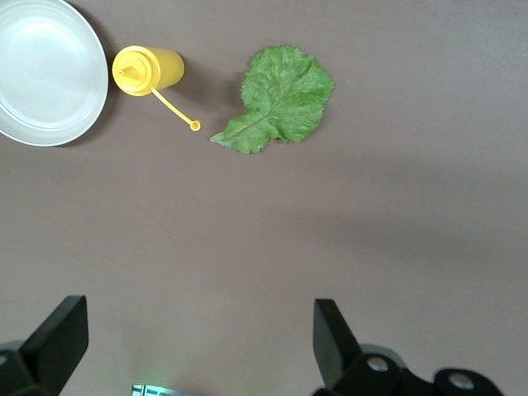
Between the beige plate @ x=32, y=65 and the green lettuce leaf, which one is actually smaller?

green lettuce leaf

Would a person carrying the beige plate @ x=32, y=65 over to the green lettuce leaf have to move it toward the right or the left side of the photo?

right

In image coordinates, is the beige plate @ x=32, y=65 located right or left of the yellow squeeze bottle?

left

